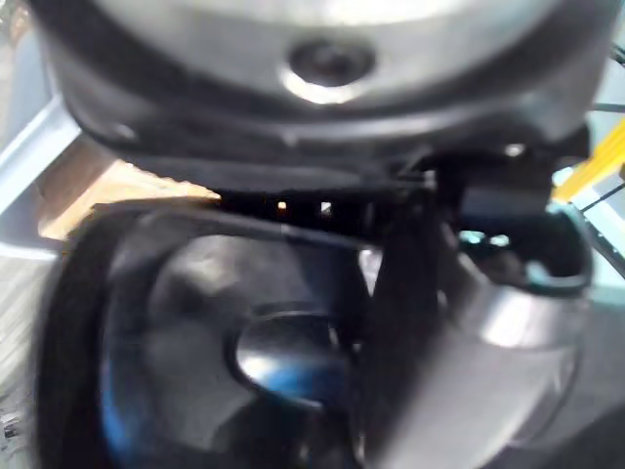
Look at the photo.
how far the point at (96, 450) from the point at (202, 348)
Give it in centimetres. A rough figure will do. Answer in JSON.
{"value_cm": 4}

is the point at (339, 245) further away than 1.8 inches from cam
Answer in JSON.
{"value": true}

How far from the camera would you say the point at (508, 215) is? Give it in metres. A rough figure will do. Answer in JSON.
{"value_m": 0.05}

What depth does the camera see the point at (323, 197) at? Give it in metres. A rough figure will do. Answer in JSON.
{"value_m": 0.09}

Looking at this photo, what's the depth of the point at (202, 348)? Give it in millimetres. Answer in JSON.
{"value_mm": 114}

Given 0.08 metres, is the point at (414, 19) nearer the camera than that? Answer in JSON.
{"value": true}

